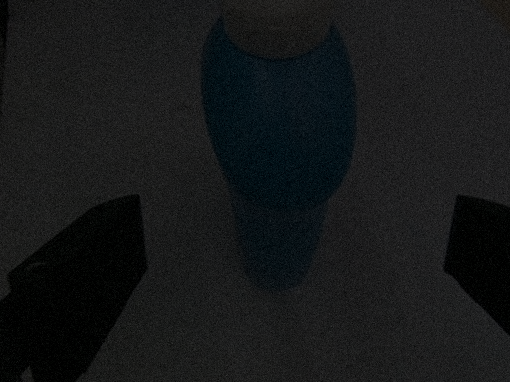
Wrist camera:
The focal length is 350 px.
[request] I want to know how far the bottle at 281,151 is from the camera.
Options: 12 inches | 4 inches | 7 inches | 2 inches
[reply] 4 inches
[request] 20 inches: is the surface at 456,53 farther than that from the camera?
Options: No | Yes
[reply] No
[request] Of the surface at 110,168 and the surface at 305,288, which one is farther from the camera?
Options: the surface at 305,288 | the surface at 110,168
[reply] the surface at 110,168
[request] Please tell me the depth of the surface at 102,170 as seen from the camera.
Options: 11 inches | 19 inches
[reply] 11 inches
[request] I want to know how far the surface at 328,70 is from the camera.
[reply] 4 inches
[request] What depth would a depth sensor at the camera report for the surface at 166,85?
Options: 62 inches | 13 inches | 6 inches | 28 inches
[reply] 13 inches
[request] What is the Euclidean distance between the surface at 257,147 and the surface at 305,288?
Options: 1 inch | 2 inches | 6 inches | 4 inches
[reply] 6 inches
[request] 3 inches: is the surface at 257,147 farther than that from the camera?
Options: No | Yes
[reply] Yes
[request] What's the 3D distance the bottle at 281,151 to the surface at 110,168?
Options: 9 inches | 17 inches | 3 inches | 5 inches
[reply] 9 inches
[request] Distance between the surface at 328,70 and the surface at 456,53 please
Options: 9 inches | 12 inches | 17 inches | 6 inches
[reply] 12 inches
